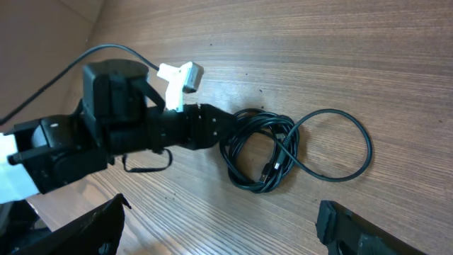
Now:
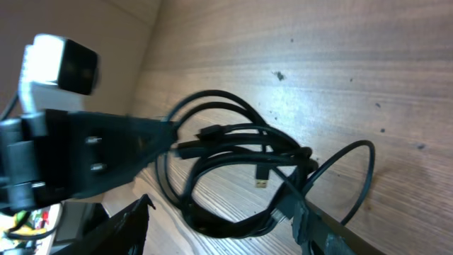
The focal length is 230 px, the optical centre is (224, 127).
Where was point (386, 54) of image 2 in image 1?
[267, 58]
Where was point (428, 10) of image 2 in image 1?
[288, 32]
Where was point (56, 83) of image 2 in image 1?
moved
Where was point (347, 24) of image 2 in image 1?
[246, 36]
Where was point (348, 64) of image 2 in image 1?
[245, 63]
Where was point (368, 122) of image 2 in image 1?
[254, 102]
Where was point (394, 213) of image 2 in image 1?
[265, 160]
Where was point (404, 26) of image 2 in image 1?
[276, 40]
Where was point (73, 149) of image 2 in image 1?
moved
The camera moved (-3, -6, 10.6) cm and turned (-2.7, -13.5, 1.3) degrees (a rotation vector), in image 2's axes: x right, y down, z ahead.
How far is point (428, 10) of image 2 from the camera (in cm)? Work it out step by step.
In image 1: (288, 32)
Lens distortion: small
Without the rotation = (288, 32) rotated by (2.7, 13.5, -1.3) degrees = (351, 6)
Disparity in x = 351 − 428 = -77 px
Pixels from centre = 351 − 224 = 127 px
Depth = (focal length × move right − pixels from centre × move ahead) / disparity = (230 × (-3) − 127 × 10.6) / (-77) = (-690 − 1346.2) / (-77) = -2036.2 / (-77) = 26.4 cm
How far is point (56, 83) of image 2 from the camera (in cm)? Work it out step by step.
In image 1: it moved, so can't triangulate
Depth ≈ 17.7 cm
